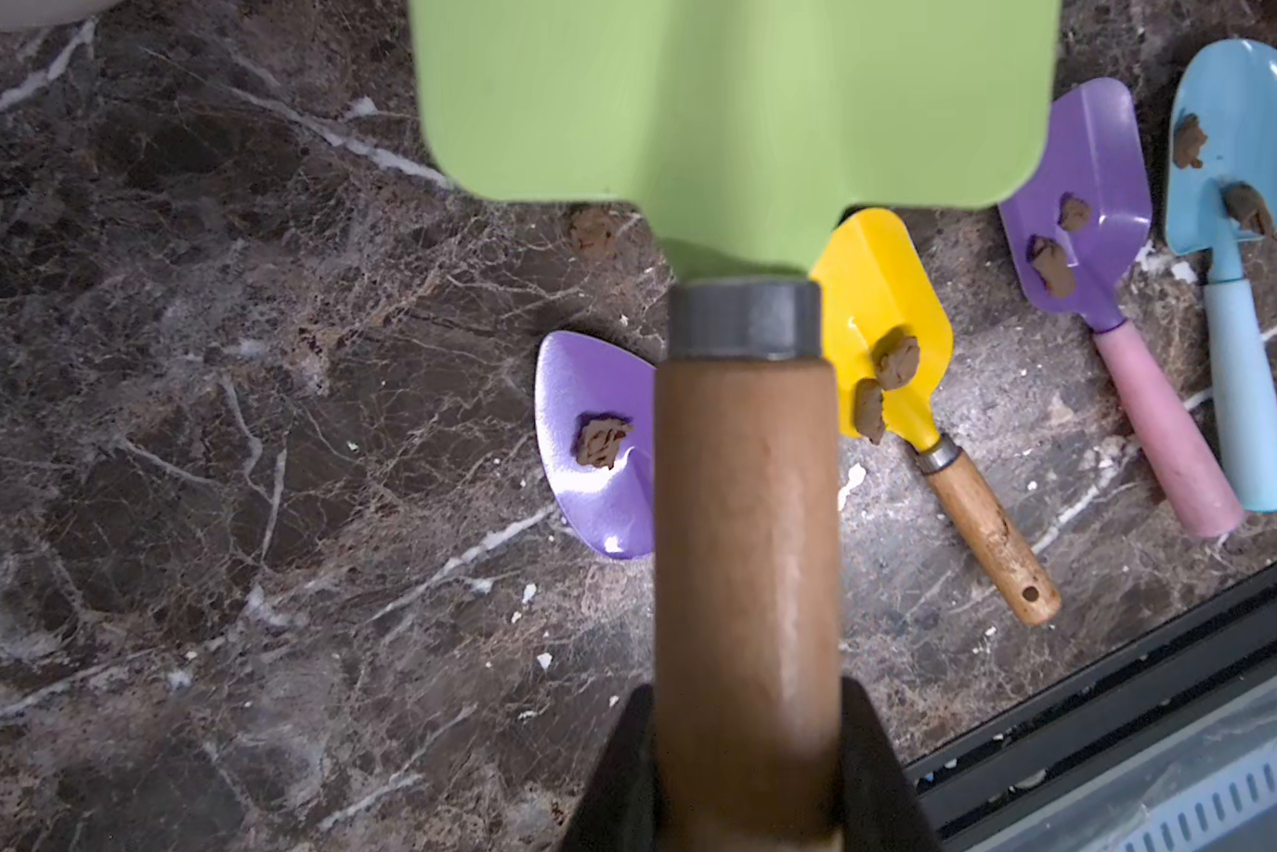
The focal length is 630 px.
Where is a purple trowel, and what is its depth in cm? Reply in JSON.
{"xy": [596, 383], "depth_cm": 25.7}
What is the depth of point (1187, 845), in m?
0.342
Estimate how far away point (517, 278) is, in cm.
25.8
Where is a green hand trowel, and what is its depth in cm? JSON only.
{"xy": [733, 15], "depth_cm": 6.9}
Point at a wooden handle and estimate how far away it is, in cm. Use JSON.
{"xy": [745, 418], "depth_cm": 6.8}
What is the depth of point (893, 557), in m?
0.298
